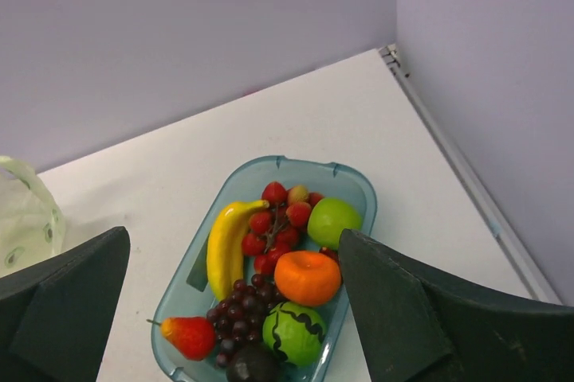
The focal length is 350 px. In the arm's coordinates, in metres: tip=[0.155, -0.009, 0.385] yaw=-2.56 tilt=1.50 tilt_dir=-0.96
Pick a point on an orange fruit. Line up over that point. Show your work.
Orange fruit: pixel (305, 270)
Going straight down, the gripper lands at: (331, 356)
Offset right in the image ≈ -0.016 m
Offset up in the image ≈ 0.099 m
Image right, in the arm's axes = (cos(yaw), sin(yaw)) = (cos(-2.56), sin(-2.56)) = (-0.836, -0.549)
Image up, in the arm's axes = (-sin(yaw), cos(yaw)) = (0.549, -0.836)
Move = offset right × image right + offset up × image up = -0.016 × (-0.836, -0.549) + 0.099 × (0.549, -0.836) = (0.068, -0.074) m
New position = tip + move = (0.155, -0.009) + (0.068, -0.074) = (0.223, -0.083) m
Distance to move = √(0.068² + (-0.074)²) = 0.100 m
Already lined up (within 0.02 m)? 0.100 ≥ 0.02, so no
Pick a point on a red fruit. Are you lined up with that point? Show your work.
Red fruit: pixel (299, 211)
Going straight down, the gripper lands at: (331, 356)
Offset right in the image ≈ -0.019 m
Offset up in the image ≈ 0.205 m
Image right, in the arm's axes = (cos(yaw), sin(yaw)) = (cos(-2.56), sin(-2.56)) = (-0.836, -0.549)
Image up, in the arm's axes = (-sin(yaw), cos(yaw)) = (0.549, -0.836)
Move = offset right × image right + offset up × image up = -0.019 × (-0.836, -0.549) + 0.205 × (0.549, -0.836) = (0.128, -0.161) m
New position = tip + move = (0.155, -0.009) + (0.128, -0.161) = (0.283, -0.170) m
Distance to move = √(0.128² + (-0.161)²) = 0.206 m
Lined up (within 0.02 m)? 0.206 ≥ 0.02, so no
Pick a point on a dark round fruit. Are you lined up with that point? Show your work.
Dark round fruit: pixel (240, 284)
Going straight down, the gripper lands at: (331, 356)
Offset right in the image ≈ -0.117 m
Offset up in the image ≈ 0.107 m
Image right, in the arm's axes = (cos(yaw), sin(yaw)) = (cos(-2.56), sin(-2.56)) = (-0.836, -0.549)
Image up, in the arm's axes = (-sin(yaw), cos(yaw)) = (0.549, -0.836)
Move = offset right × image right + offset up × image up = -0.117 × (-0.836, -0.549) + 0.107 × (0.549, -0.836) = (0.157, -0.025) m
New position = tip + move = (0.155, -0.009) + (0.157, -0.025) = (0.312, -0.034) m
Distance to move = √(0.157² + (-0.025)²) = 0.159 m
Lined up (within 0.02 m)? 0.159 ≥ 0.02, so no
